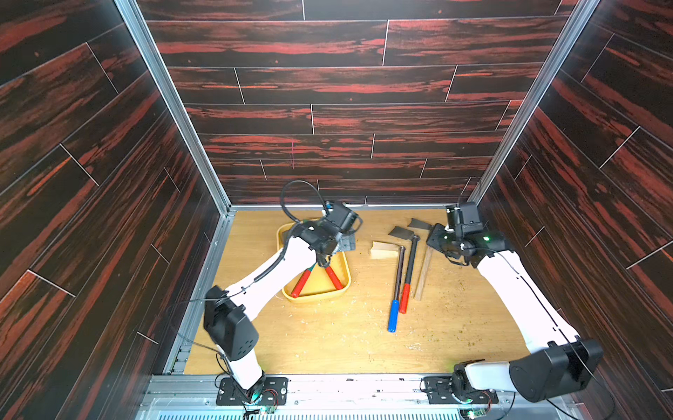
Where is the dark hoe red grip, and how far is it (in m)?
(395, 231), 1.069 m
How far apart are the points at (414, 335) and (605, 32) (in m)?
0.960
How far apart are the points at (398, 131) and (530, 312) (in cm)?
73.3
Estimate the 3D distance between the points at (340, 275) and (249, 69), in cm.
75.8
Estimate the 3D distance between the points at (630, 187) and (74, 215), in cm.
121.9
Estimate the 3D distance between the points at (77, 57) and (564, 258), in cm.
132.3
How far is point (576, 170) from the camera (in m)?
0.711
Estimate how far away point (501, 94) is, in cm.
85.3
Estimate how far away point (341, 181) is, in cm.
114.4
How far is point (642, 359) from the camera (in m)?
0.563
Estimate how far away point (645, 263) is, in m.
0.554
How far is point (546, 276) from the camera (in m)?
0.811
